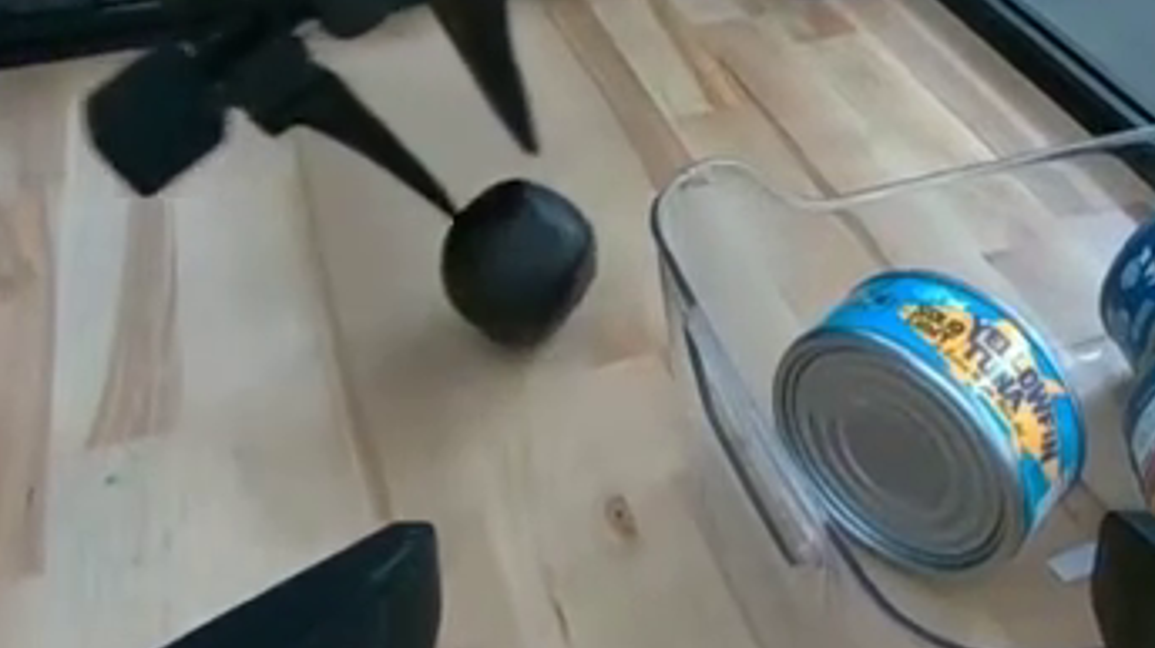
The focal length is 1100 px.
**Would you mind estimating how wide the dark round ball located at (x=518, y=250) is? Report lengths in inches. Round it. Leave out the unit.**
2

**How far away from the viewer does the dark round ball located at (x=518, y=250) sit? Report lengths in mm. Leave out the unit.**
366

